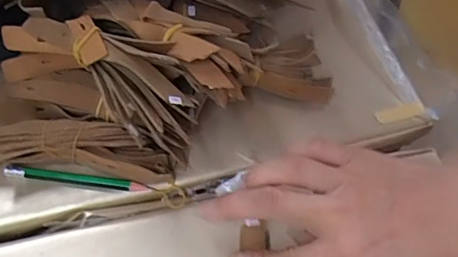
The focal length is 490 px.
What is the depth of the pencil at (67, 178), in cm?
34.0
